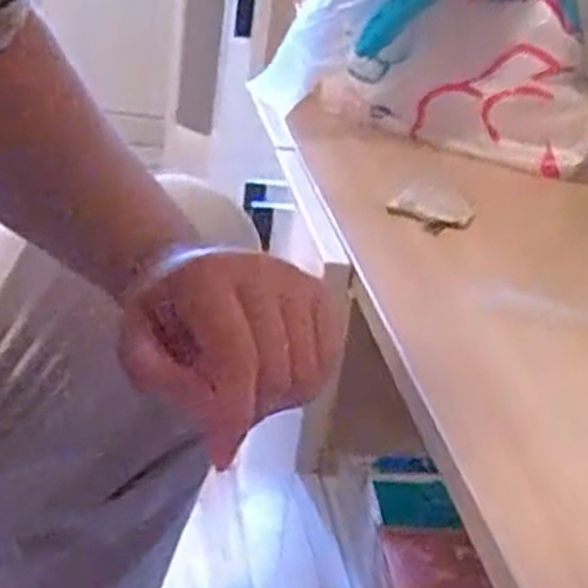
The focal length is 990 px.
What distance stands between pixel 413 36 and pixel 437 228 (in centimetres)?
30.4

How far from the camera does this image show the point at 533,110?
0.955 metres

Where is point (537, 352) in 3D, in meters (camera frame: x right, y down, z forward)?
(0.136, 0.033, 0.553)

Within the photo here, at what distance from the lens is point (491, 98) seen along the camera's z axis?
3.055 feet

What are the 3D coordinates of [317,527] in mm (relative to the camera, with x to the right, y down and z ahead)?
(16, 157, 670)

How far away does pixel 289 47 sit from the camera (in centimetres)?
95.7

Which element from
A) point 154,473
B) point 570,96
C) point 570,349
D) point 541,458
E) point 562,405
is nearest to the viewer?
point 541,458

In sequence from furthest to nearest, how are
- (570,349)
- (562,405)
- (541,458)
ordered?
(570,349) → (562,405) → (541,458)

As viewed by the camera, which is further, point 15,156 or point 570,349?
point 570,349

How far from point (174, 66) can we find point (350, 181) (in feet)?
3.258

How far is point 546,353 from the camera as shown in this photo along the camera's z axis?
0.554 metres

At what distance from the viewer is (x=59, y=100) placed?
1.592 feet

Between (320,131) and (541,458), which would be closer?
(541,458)

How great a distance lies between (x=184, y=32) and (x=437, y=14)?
2.900ft

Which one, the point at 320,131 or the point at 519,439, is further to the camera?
the point at 320,131

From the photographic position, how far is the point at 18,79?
1.614 feet

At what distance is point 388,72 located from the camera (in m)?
1.055

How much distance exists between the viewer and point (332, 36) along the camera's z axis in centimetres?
96.7

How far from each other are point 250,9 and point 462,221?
52.9cm

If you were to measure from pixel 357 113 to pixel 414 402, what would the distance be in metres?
0.579

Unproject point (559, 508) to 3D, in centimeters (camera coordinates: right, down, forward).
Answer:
(11.2, 9.1, 41.9)

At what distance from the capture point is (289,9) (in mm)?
1159

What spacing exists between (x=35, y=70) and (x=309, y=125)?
1.886ft
